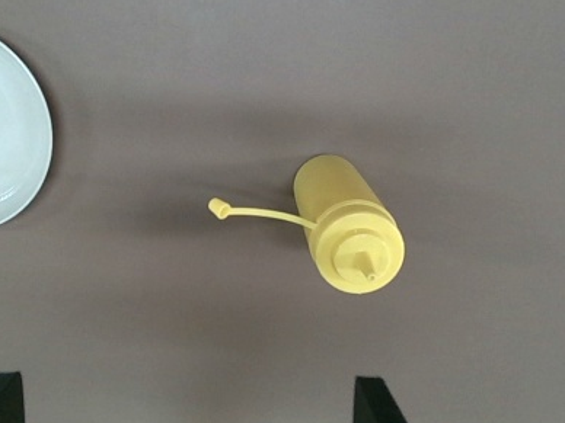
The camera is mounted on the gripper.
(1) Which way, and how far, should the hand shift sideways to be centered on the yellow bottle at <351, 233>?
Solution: right by 94 millimeters
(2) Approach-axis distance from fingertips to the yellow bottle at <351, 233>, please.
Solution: 216 millimeters
